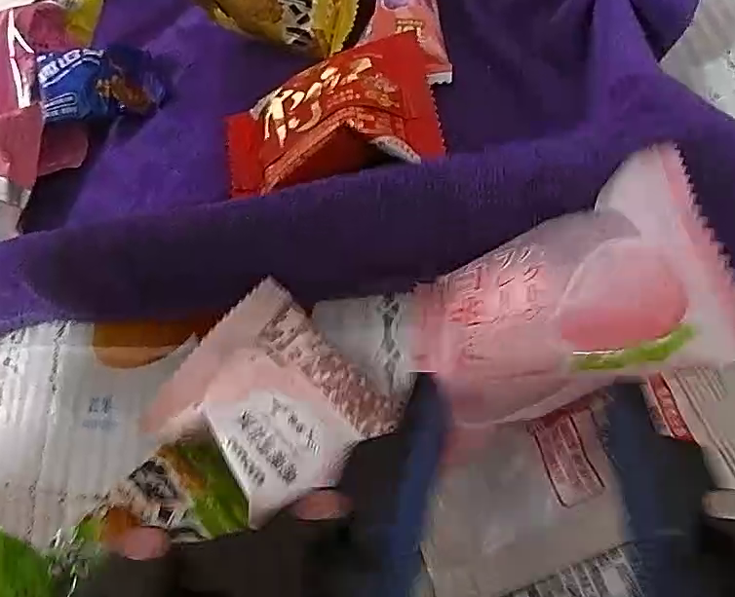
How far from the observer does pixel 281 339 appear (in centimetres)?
15.1

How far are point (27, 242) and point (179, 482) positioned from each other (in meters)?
0.100

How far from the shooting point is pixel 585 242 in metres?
0.119

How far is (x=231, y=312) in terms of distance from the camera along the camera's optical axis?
16.1cm

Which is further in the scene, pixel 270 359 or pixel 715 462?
pixel 270 359

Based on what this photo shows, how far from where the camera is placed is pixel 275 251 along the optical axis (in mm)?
154

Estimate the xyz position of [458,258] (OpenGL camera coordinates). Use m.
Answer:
(0.022, 0.010, -0.145)

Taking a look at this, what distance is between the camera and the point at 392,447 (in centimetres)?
9.9

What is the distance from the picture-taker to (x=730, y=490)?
0.239 ft

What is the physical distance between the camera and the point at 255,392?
0.453 ft

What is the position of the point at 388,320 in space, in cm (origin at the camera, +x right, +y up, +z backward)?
(0.5, -0.6, -15.9)

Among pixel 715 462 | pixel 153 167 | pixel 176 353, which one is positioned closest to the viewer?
pixel 715 462

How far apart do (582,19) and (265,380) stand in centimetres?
14.3

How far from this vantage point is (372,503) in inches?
3.40

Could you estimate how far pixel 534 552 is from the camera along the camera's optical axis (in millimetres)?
114

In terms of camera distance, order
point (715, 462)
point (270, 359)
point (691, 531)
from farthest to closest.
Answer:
point (270, 359)
point (715, 462)
point (691, 531)

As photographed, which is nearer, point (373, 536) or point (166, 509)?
point (373, 536)

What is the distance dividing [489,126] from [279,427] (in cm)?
10.9

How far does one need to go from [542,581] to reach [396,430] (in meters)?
0.046

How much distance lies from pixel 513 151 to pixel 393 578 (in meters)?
0.096

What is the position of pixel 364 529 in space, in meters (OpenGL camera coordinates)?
(-0.002, -0.033, -0.081)

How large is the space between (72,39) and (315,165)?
0.184 metres
